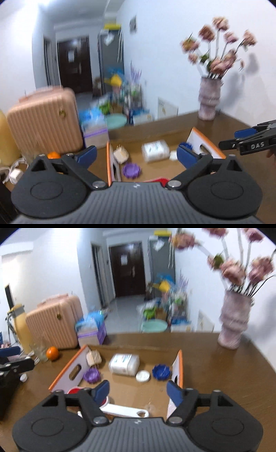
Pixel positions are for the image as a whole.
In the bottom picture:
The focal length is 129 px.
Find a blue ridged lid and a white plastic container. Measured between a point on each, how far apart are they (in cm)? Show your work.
Blue ridged lid: at (162, 371), depth ≈ 37.3 cm
White plastic container: at (124, 363), depth ≈ 38.1 cm
Difference across the image ≈ 11.4 cm
Depth difference = 38.1 - 37.3 = 0.8 cm
Distance = √(difference across the image² + depth difference²) = √(11.4² + 0.8²) = 11.4 cm
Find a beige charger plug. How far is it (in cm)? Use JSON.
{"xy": [93, 359], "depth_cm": 41.7}
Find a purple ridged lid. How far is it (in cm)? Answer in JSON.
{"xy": [92, 375], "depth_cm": 38.6}
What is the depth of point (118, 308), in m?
3.647
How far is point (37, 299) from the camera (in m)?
2.333
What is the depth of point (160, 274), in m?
2.356
